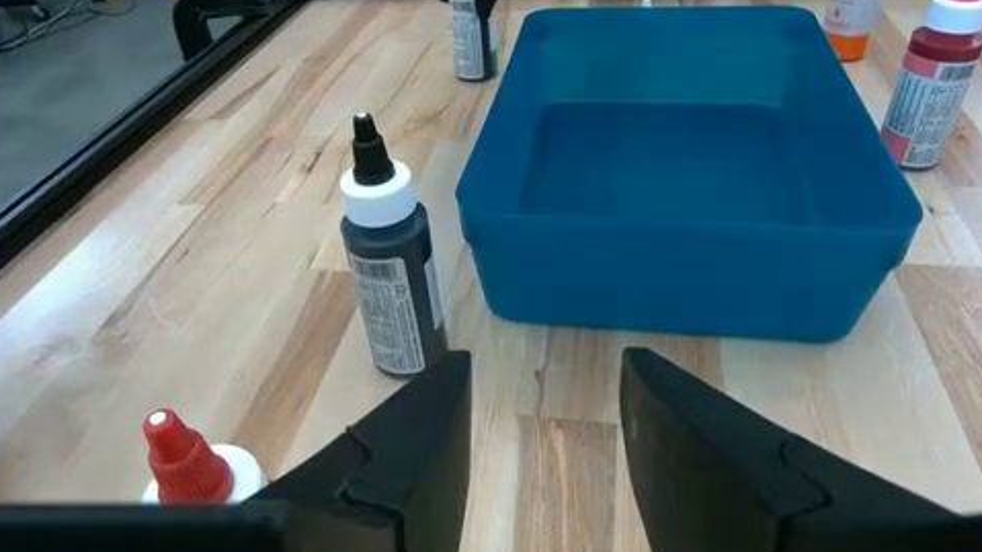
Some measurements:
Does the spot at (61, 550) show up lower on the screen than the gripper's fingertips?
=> Yes.
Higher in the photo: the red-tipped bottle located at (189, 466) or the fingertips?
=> In the photo, the fingertips appear higher than the red-tipped bottle located at (189, 466).
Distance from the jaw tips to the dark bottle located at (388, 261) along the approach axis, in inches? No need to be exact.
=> Approximately 6 inches.
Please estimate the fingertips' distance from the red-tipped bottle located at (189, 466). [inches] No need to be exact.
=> About 3 inches straight-line.
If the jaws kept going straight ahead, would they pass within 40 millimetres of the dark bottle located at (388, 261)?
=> No.
